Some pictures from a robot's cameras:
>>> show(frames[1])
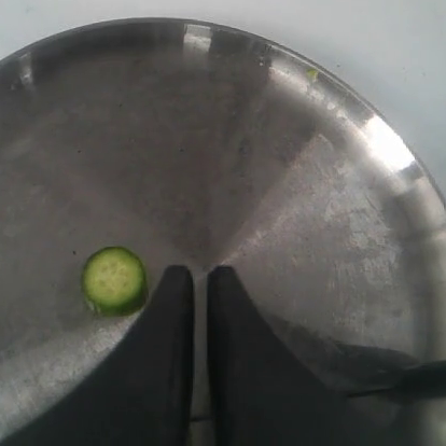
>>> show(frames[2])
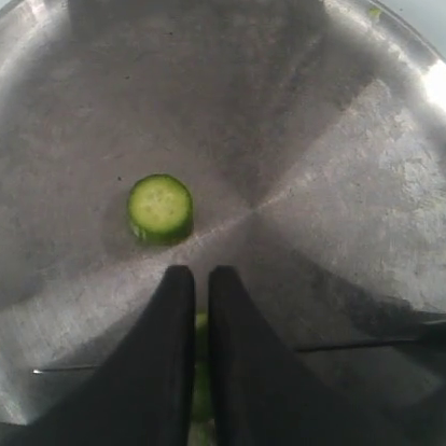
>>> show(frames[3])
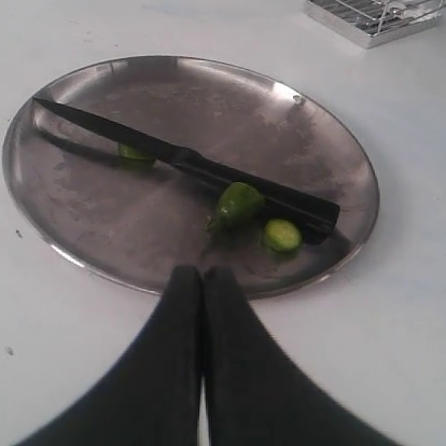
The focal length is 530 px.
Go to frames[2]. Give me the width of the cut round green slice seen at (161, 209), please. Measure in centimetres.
2.5 cm

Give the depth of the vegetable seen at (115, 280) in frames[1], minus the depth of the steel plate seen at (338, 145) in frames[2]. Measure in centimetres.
-3.8 cm

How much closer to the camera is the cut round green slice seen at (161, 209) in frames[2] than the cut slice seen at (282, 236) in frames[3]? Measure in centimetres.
12.4 cm

